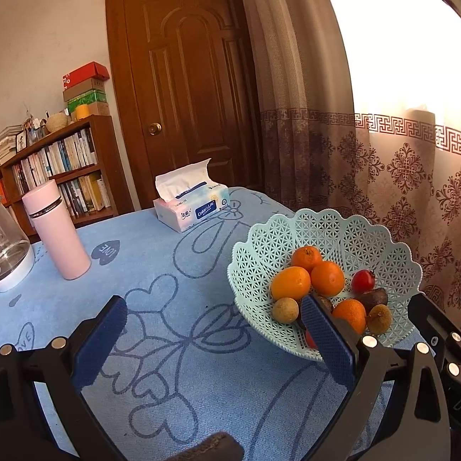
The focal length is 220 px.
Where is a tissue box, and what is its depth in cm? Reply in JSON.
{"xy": [201, 202], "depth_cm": 39.7}
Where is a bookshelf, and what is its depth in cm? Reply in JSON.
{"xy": [100, 125], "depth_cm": 92.9}
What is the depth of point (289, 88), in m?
0.680
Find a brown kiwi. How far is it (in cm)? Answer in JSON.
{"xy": [376, 296], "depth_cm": 16.5}
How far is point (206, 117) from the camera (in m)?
1.112
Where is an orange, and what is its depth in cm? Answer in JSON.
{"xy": [291, 282], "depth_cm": 20.9}
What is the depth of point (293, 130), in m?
0.764
